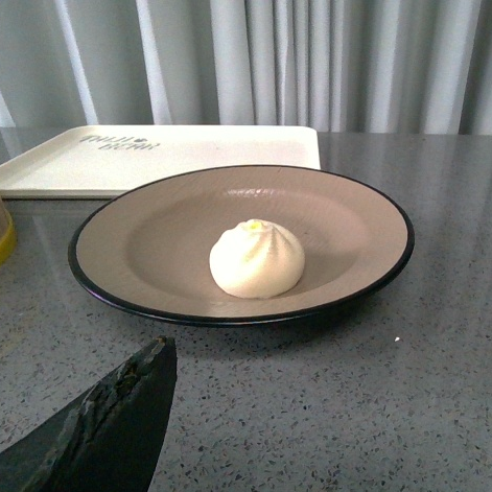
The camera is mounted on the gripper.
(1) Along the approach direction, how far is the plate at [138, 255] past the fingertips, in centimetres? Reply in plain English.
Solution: To be level with the plate at [138, 255], the gripper must still advance 17.1 centimetres.
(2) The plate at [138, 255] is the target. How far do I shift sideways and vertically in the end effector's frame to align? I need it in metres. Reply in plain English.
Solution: To center the plate at [138, 255] on the tool axis, the gripper moves 0.121 metres to the left and 0.073 metres down.
